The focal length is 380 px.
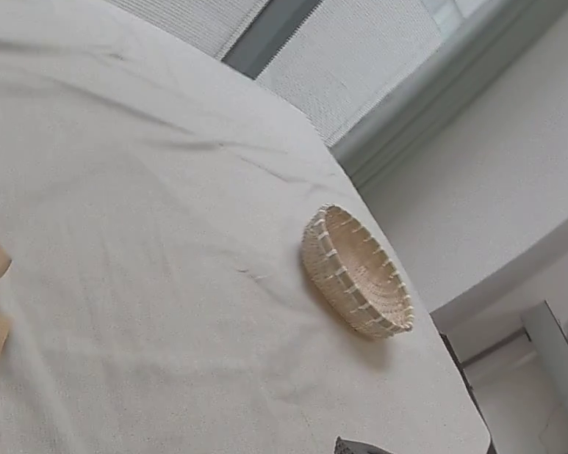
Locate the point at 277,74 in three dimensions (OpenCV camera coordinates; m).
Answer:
(-0.003, -0.624, 1.556)

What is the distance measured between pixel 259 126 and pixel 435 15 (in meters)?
1.17

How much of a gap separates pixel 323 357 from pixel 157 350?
0.29 m

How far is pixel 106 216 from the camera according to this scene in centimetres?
39.8

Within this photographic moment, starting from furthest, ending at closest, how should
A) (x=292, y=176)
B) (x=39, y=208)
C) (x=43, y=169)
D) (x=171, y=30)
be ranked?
(x=171, y=30), (x=292, y=176), (x=43, y=169), (x=39, y=208)

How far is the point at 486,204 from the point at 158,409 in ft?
6.53

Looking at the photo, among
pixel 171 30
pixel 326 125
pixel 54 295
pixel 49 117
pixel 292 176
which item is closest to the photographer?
pixel 54 295

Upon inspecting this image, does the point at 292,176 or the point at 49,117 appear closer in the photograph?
the point at 49,117

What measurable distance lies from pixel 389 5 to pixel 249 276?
1.47 metres

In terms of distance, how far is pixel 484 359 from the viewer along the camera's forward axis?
2.21 m

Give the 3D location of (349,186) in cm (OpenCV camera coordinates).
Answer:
(23.9, -14.6, 143.8)

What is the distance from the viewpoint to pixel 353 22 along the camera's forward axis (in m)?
1.51

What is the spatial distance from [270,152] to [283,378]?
0.64 m

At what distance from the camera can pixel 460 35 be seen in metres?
1.70

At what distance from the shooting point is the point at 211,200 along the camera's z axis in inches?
23.39

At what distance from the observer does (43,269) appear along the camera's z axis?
29.2 cm

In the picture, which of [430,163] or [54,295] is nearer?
[54,295]

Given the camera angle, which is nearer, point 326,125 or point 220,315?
point 220,315

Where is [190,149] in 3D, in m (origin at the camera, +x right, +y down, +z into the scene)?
(-0.158, -0.138, 0.654)

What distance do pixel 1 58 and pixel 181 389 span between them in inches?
20.24

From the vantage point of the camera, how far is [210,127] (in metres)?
0.79

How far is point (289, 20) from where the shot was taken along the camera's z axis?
1.38 metres

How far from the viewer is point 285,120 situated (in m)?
1.38
